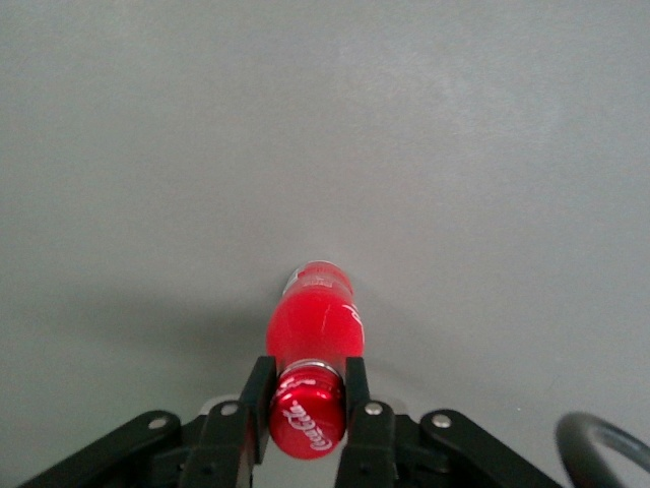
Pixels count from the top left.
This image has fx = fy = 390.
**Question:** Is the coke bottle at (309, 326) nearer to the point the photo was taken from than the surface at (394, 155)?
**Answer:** yes

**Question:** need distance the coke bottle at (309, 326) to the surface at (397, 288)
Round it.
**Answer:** 15 cm

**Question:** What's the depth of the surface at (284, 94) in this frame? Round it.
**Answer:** 29 cm

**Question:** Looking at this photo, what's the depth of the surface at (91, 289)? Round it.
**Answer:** 31 cm

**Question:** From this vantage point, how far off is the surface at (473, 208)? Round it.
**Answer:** 30 cm

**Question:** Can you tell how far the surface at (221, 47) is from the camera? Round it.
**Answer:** 28 cm

